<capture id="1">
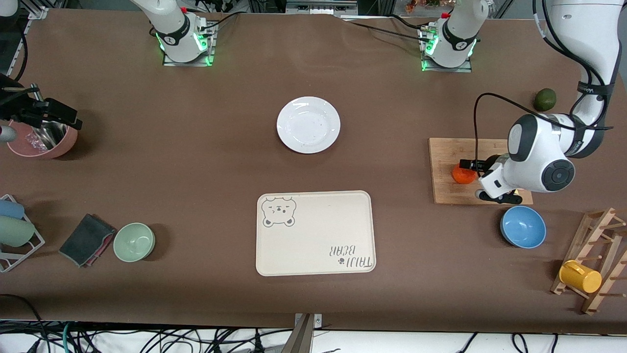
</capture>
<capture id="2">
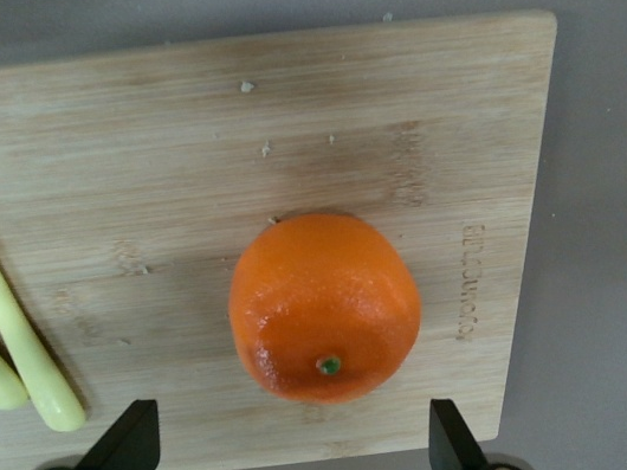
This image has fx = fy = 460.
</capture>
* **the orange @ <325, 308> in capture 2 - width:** 7.2 cm.
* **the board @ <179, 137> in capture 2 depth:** 17.5 cm.
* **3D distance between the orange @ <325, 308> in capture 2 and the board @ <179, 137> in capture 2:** 8.6 cm.
